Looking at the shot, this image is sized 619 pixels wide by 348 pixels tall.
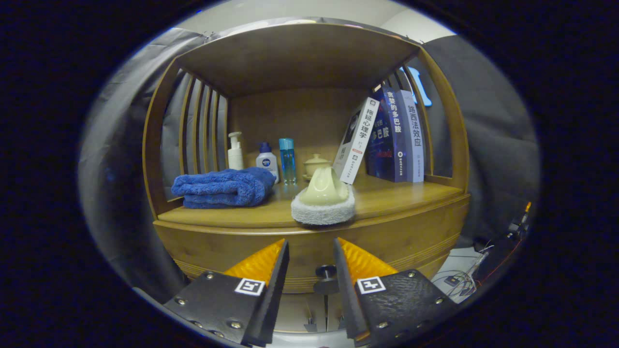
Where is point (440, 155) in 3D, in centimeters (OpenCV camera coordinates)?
(66.5, -14.9, 61.8)

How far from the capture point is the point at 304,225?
0.17m

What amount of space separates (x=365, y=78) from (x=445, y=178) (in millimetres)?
421

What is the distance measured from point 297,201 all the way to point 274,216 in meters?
0.04

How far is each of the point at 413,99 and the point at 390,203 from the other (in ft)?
1.00

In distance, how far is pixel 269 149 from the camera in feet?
1.46

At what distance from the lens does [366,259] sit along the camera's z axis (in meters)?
0.10

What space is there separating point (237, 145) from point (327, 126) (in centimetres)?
29.7

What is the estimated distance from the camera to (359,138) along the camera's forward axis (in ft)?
1.12

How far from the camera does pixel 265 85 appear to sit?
1.375ft

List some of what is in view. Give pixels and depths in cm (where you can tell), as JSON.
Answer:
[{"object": "small white bottle", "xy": [267, 162], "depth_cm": 44.2}, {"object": "folded blue towel", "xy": [223, 187], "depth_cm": 21.2}, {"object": "lidded cup", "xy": [316, 164]}, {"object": "blue bottle", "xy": [287, 159], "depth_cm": 43.1}, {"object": "white pump bottle", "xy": [235, 152], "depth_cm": 41.8}]

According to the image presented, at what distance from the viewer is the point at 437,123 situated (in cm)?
58.2

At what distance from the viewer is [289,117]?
0.49m

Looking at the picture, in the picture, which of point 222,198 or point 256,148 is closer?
point 222,198

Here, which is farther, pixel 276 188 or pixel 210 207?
pixel 276 188

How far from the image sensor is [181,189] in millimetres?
205

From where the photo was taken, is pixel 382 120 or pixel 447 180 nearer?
pixel 447 180

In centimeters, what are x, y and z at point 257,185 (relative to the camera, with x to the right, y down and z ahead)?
(-8.3, 0.8, 23.0)
